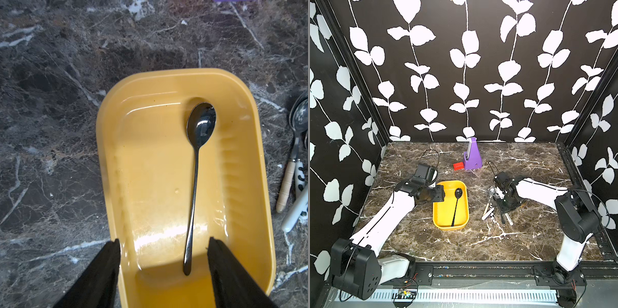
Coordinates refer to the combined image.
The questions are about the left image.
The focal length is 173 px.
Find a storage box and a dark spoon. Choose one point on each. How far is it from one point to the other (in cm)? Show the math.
Storage box: pixel (153, 165), depth ≈ 22.0 cm
Dark spoon: pixel (195, 181), depth ≈ 22.9 cm
Difference across the image ≈ 5.9 cm
Depth difference = 22.9 − 22.0 = 0.9 cm
Distance = √(difference across the image² + depth difference²) = √(5.9² + 0.9²) = 6.0 cm
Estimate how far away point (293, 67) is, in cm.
27.5
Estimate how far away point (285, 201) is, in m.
0.259
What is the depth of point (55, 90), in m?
0.199
